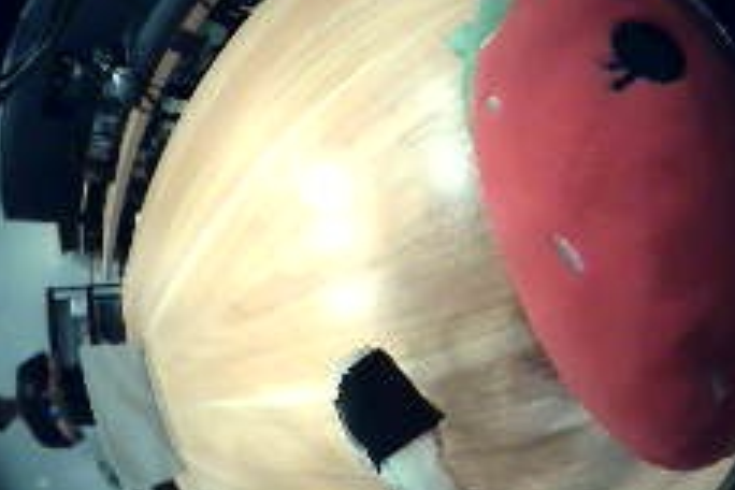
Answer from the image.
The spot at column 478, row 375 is 0 mm above the tabletop.
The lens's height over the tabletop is 105 mm.
